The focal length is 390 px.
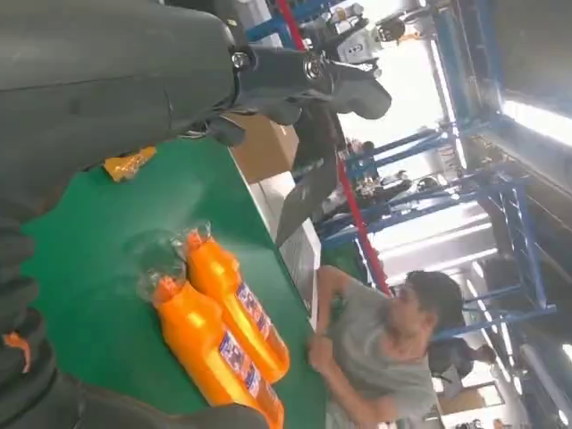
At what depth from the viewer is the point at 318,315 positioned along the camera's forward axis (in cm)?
113.8

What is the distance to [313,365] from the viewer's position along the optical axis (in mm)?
919

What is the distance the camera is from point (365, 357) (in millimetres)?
1046

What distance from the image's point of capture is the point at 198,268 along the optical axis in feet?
1.722

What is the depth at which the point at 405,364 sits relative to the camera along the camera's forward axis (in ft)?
3.370

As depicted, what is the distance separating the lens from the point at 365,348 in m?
1.054

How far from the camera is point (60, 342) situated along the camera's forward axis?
325 mm

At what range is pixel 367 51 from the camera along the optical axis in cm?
302.9
